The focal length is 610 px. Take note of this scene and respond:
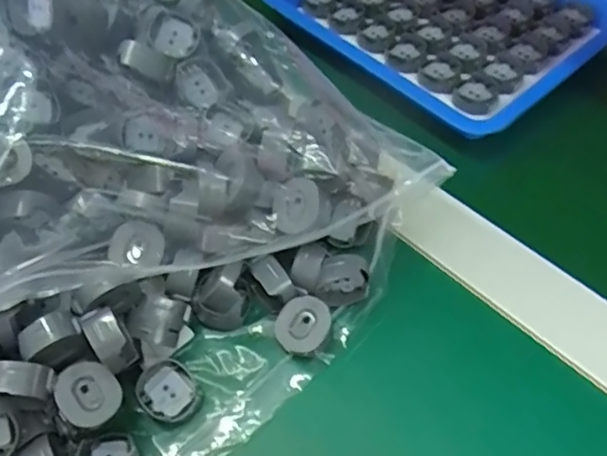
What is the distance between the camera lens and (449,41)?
0.418 metres

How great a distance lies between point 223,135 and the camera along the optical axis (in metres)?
0.307

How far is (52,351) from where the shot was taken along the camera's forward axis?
26.2 centimetres

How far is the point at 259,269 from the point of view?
0.982 feet

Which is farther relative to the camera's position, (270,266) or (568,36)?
(568,36)

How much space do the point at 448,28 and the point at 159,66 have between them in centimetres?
21.8

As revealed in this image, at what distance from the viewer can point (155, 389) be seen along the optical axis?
0.286 metres

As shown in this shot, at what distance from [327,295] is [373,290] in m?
0.024

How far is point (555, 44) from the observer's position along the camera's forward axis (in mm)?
409

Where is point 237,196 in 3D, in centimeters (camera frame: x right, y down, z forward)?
(-3.2, -1.5, 29.4)

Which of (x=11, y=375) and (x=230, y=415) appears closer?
(x=11, y=375)

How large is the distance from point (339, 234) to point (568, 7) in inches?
10.03

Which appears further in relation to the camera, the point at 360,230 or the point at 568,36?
the point at 568,36

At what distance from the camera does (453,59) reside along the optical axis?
1.342ft

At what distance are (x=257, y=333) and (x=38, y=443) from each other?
0.108 meters

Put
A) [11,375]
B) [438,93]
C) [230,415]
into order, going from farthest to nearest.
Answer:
[438,93]
[230,415]
[11,375]

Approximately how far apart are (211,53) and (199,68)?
1.9cm

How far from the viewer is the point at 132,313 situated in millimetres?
291

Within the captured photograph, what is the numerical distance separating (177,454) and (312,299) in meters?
0.095

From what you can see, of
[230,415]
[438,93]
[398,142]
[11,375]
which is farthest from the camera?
[438,93]

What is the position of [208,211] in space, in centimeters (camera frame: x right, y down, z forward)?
(-4.6, -0.8, 29.1)

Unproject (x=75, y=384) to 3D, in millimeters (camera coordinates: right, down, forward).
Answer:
(-99, 68, 263)

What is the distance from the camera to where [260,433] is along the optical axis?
278mm
